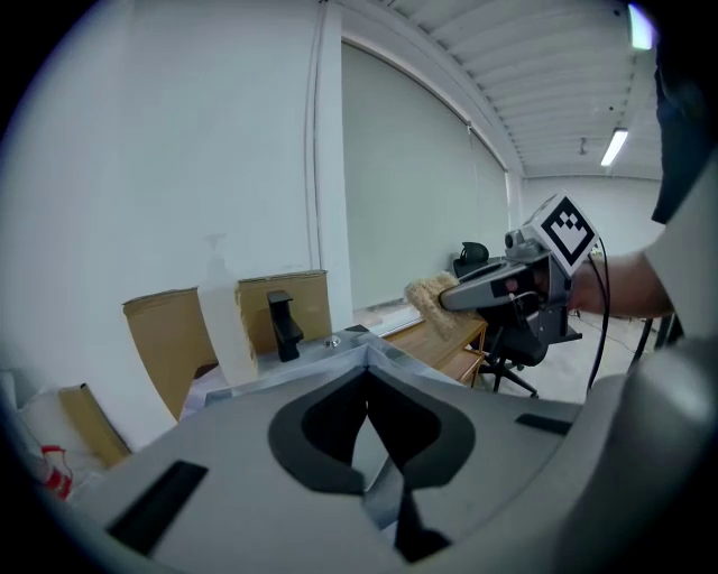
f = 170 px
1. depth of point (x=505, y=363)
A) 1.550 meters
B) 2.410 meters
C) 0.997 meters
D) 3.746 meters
C
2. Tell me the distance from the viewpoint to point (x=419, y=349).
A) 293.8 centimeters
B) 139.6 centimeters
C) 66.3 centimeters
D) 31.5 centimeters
C
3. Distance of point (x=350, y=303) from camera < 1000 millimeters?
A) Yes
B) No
A
